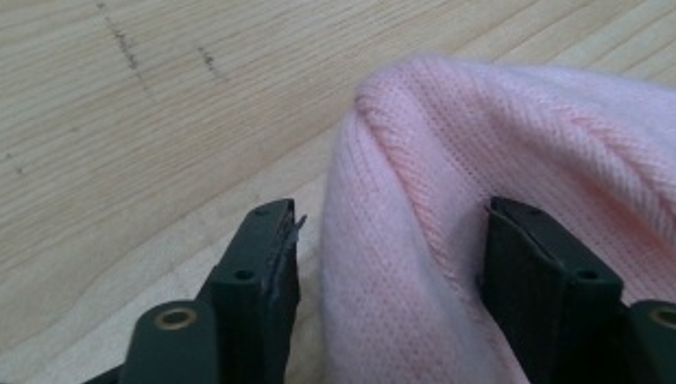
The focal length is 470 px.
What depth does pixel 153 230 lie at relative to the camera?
130 mm

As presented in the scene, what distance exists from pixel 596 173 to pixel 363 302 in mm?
56

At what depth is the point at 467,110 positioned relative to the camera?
9.6 centimetres

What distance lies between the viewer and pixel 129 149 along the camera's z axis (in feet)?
0.453

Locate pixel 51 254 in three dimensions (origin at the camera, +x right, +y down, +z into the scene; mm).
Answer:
(-76, 17, 125)

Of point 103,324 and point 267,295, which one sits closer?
point 267,295

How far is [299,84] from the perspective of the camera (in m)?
0.151

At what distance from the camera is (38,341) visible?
4.59 inches

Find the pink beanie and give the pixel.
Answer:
[554, 153]

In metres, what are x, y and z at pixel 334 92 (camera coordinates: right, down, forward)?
(-0.001, -0.031, 0.151)

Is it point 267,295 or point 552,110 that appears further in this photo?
point 552,110

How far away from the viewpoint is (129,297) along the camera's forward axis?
12.2cm

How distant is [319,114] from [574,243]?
8.9cm

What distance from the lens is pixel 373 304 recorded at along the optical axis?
0.253ft

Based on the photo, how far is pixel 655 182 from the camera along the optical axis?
9.2 cm

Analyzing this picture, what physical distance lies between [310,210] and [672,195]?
0.086 m

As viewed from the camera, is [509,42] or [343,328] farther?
[509,42]
